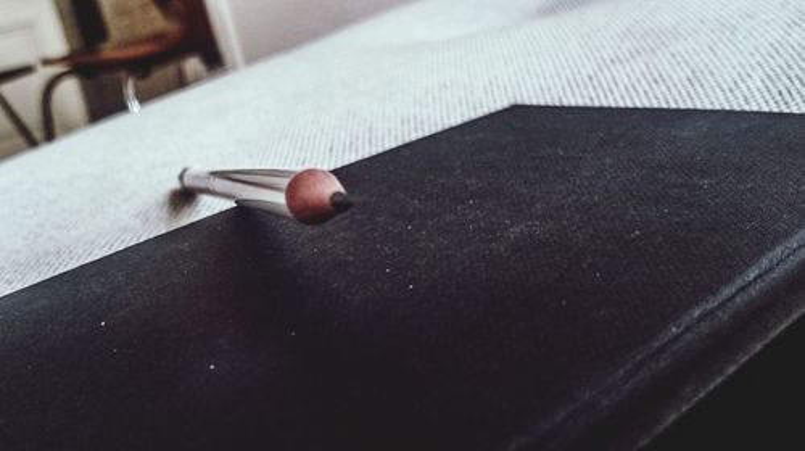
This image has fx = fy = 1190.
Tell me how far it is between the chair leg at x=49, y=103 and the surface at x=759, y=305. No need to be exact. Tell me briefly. Somewhere around 3483 millimetres.
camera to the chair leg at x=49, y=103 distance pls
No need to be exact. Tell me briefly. About 3800 millimetres from the camera.
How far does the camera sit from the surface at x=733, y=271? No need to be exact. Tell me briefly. Approximately 605 millimetres.
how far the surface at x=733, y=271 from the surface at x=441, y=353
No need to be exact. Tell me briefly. Approximately 155 millimetres.
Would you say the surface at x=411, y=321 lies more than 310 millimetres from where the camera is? yes
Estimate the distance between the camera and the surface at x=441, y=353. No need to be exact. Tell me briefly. Around 588 millimetres.
